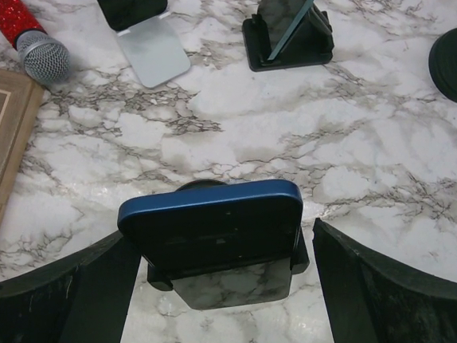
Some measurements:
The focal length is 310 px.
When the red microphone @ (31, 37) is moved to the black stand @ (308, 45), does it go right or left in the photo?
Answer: Right.
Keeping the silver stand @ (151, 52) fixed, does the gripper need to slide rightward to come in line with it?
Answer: Nope.
